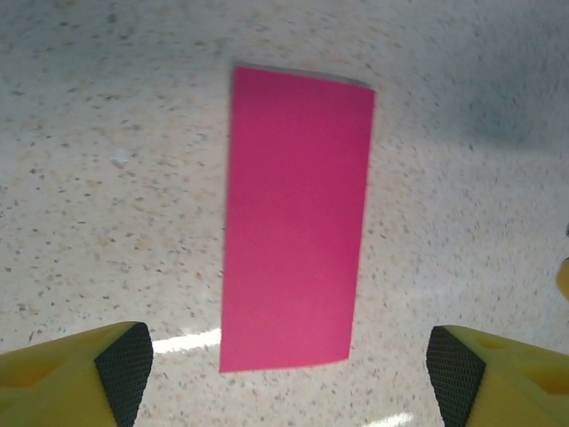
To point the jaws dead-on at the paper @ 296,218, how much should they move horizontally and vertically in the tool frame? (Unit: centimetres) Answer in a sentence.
The gripper should go 0.4 cm to the right and 3.4 cm down.
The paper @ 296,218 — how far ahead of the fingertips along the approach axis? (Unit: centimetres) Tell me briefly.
Approximately 13.4 cm.
